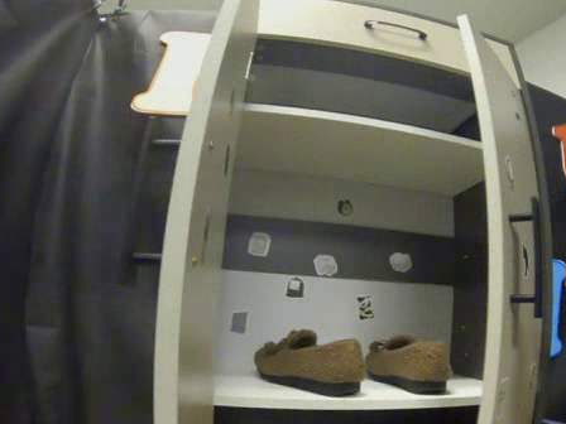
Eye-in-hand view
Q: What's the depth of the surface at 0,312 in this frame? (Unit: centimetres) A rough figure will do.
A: 59 cm
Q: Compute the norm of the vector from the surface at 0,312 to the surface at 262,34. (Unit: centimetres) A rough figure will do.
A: 71 cm
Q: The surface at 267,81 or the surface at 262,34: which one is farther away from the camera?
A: The surface at 267,81
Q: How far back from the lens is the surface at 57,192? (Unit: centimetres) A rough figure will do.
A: 80 cm
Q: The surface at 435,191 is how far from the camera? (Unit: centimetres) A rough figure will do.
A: 82 cm
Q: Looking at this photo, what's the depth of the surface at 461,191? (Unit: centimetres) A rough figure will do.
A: 80 cm
